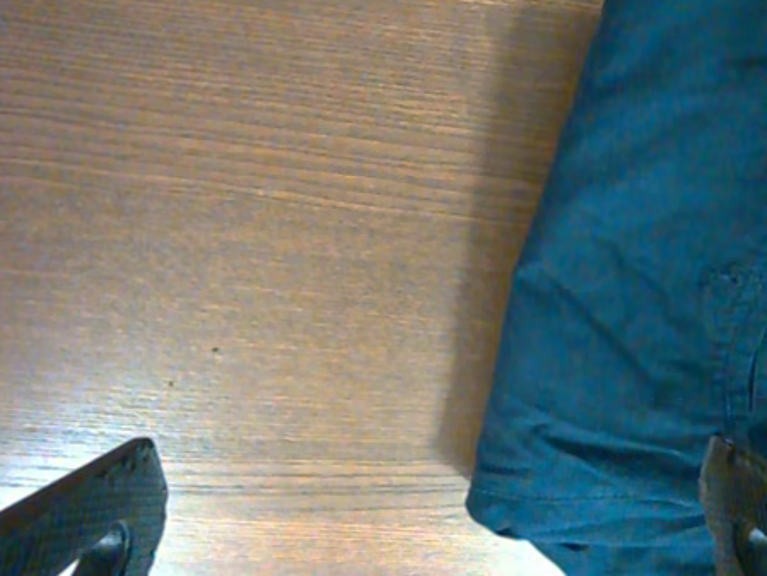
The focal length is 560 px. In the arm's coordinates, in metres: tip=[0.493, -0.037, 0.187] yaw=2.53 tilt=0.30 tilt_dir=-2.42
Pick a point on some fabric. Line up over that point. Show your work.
Fabric: at (749, 269)
Where the gripper would land: (409, 274)
Gap right in the image ~ 0.152 m
Gap up in the image ~ 0.009 m
Image right, in the arm's axes = (cos(yaw), sin(yaw)) = (cos(2.53), sin(2.53)) = (-0.819, 0.574)
Image up, in the arm's axes = (-sin(yaw), cos(yaw)) = (-0.574, -0.819)
Move = gap right * image right + gap up * image up = 0.152 * (-0.819, 0.574) + 0.009 * (-0.574, -0.819) = (-0.130, 0.080) m
Target = tip + move = (0.493, -0.037) + (-0.130, 0.080) = (0.363, 0.043) m
Length of the move = sqrt((-0.130)**2 + 0.080**2) = 0.153 m
Lined up before moving (within 0.02 m)? 0.153 >= 0.02, so no
